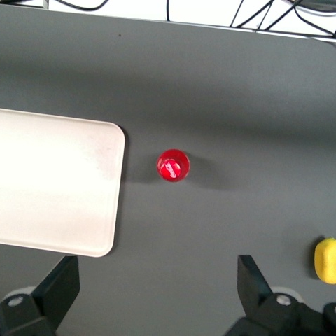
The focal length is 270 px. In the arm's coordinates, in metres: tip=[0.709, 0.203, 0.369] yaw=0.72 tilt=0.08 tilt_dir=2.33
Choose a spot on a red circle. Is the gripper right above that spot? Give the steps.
Red circle: at (173, 166)
Spot straight below the gripper: (169, 185)
Offset right in the image: about 0.011 m
Offset up in the image: about 0.046 m
Image right, in the arm's axes = (cos(yaw), sin(yaw)) = (cos(0.72), sin(0.72)) = (0.752, 0.659)
Image up, in the arm's axes = (-sin(yaw), cos(yaw)) = (-0.659, 0.752)
Move = offset right * image right + offset up * image up = 0.011 * (0.752, 0.659) + 0.046 * (-0.659, 0.752) = (-0.022, 0.042) m
Goal = tip + move = (0.709, 0.203) + (-0.022, 0.042) = (0.687, 0.245) m
Distance to move = sqrt((-0.022)^2 + 0.042^2) = 0.047 m
Lined up (within 0.02 m)? 0.047 >= 0.02, so no
